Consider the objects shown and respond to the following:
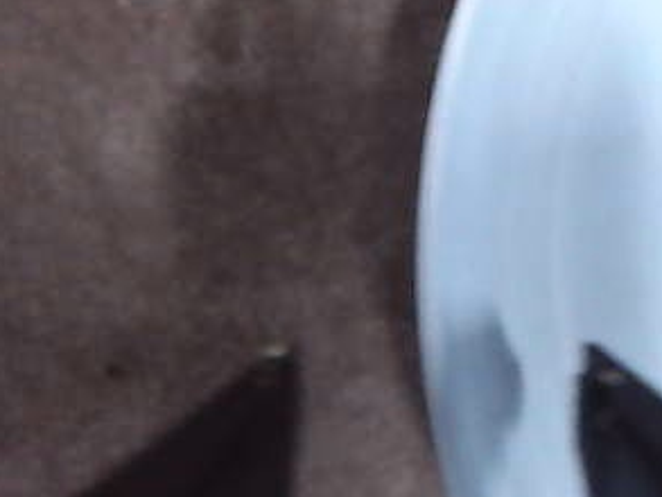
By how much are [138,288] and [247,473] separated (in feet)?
0.13

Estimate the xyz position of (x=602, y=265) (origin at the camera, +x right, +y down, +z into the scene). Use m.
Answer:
(0.039, 0.003, 0.145)

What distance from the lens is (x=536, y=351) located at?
143 mm

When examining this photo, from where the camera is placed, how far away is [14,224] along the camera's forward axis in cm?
13.9

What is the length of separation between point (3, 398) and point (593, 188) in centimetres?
8.4

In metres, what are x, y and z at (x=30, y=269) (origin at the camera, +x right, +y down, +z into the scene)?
(-0.039, 0.003, 0.139)

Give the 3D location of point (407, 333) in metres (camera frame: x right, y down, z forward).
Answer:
(0.011, 0.012, 0.145)

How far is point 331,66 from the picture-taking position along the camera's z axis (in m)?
0.14

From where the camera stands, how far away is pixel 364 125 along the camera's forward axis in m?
0.14

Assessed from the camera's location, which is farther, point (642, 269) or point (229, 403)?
point (642, 269)

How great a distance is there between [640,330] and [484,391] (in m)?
0.03

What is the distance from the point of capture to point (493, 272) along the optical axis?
140 millimetres

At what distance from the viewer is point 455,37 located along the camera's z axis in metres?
0.13

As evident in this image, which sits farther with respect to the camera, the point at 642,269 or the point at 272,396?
the point at 642,269

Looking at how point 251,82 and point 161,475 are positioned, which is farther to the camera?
point 251,82

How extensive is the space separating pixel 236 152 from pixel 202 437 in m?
0.05

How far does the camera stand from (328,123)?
14.4 cm

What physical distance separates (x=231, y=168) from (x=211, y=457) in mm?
51

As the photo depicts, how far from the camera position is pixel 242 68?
0.14 m

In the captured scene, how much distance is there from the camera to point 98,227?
0.461 feet
